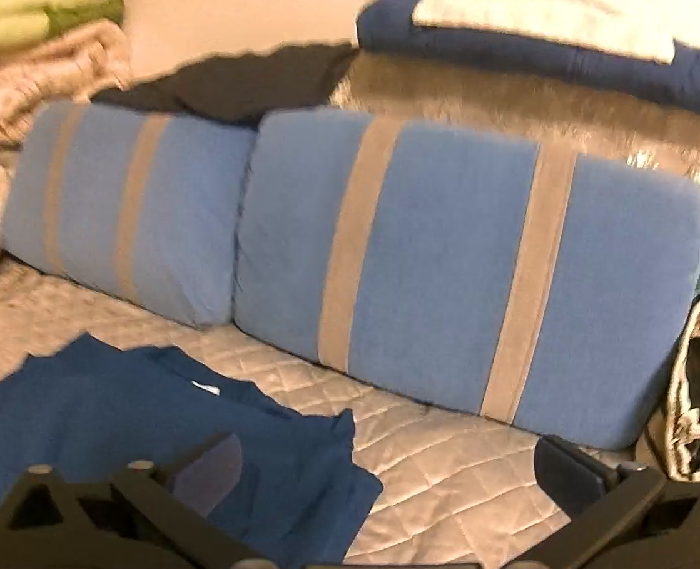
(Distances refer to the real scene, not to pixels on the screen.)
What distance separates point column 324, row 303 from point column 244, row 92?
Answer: approx 34.2 centimetres
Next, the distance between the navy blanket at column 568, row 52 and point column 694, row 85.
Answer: Somewhere around 15.2 centimetres.
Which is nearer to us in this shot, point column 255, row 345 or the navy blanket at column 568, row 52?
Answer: The navy blanket at column 568, row 52.
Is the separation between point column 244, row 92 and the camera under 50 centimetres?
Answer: no
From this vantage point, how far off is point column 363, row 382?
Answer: Point column 363, row 382 sits about 58.7 centimetres away.
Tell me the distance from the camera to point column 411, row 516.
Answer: It's about 41.6 centimetres away.
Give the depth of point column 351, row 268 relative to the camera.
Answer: Somewhere near 54.9 centimetres.
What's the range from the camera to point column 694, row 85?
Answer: It's about 37.9 centimetres away.
